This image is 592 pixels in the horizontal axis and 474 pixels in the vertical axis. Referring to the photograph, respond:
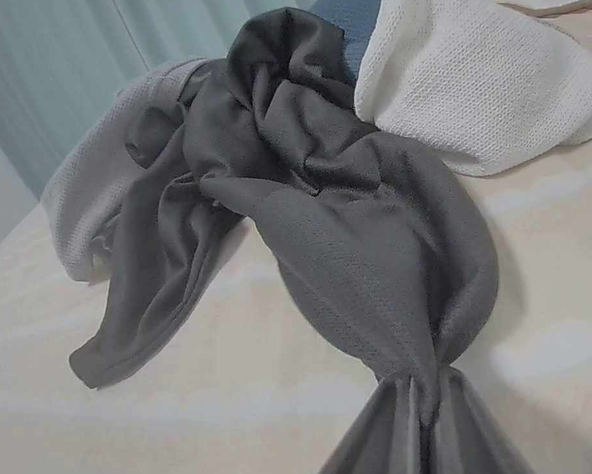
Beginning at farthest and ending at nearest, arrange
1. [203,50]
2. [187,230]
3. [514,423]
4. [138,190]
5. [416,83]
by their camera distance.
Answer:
[203,50] > [138,190] > [187,230] > [416,83] > [514,423]

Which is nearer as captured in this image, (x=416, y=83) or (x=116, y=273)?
(x=416, y=83)

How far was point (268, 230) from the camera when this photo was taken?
14.7 cm

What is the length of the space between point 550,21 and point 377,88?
35.8 cm

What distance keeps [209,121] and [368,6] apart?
0.13 m

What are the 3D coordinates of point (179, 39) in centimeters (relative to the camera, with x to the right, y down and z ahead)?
(-57.6, -84.6, 140.0)

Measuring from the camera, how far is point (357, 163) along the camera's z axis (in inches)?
6.52

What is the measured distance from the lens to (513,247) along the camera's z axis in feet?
0.37

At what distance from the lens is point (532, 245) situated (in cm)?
10.9

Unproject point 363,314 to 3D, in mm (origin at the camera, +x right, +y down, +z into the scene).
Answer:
(20, 25, 105)

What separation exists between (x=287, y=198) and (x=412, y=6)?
10.9cm

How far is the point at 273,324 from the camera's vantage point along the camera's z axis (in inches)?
6.16

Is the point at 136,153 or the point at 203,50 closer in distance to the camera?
the point at 136,153

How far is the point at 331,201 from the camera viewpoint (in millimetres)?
169

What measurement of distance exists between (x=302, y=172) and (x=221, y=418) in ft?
0.42

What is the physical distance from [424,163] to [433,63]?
53 mm

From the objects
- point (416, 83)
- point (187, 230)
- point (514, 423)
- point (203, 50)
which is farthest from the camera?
point (203, 50)

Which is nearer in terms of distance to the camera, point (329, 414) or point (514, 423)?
point (514, 423)

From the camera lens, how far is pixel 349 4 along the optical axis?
20.4 centimetres

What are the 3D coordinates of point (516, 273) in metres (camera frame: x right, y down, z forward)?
(0.080, 0.016, 0.106)

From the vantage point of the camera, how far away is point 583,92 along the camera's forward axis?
0.12 metres

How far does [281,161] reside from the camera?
0.21 metres

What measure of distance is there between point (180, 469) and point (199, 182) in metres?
0.15
